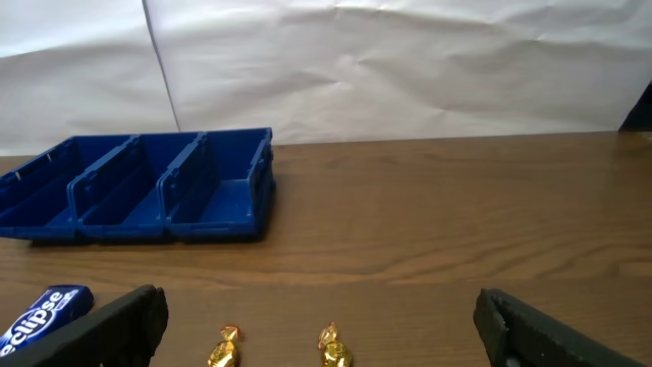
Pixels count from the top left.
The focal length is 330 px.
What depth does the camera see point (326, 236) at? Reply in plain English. Point (326, 236) sits about 388 mm away.
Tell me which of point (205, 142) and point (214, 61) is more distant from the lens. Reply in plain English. Point (214, 61), I'd say.
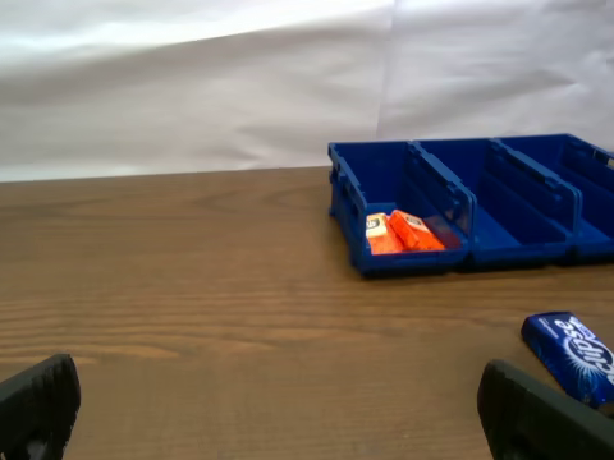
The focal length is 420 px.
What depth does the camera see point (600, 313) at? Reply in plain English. Point (600, 313) sits about 375 mm away.
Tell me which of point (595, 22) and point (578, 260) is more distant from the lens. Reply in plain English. Point (595, 22), I'd say.
